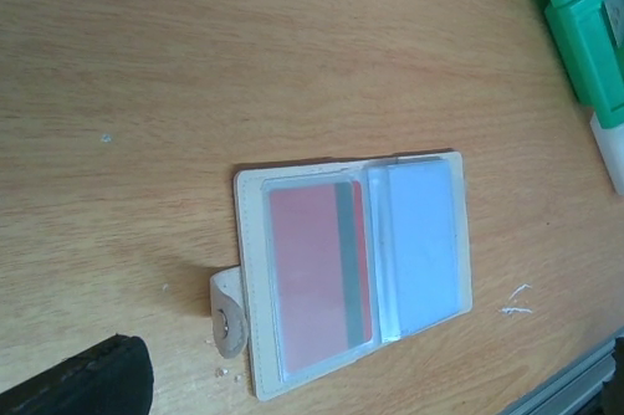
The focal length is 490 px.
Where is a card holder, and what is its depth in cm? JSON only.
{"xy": [354, 246], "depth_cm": 24.8}
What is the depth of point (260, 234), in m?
0.21
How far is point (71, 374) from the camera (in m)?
0.07
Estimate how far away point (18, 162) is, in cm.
15.8
